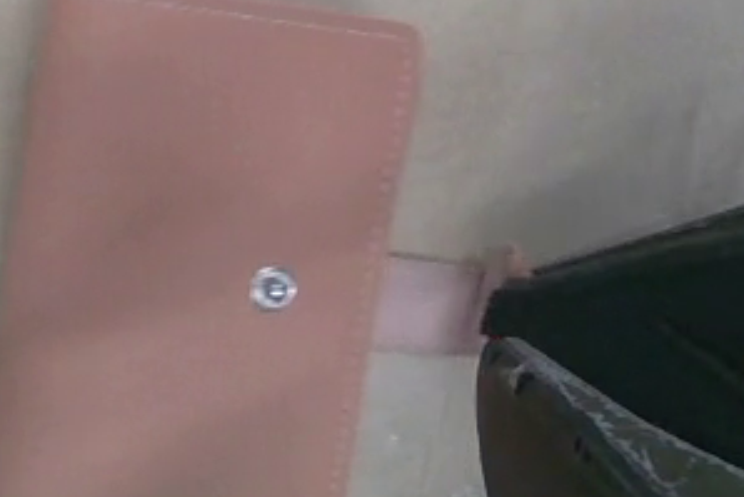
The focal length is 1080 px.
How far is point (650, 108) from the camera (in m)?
0.253
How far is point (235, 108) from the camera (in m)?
0.203
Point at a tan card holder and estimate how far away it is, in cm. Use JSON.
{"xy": [220, 106], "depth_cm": 20.2}
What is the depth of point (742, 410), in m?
0.186
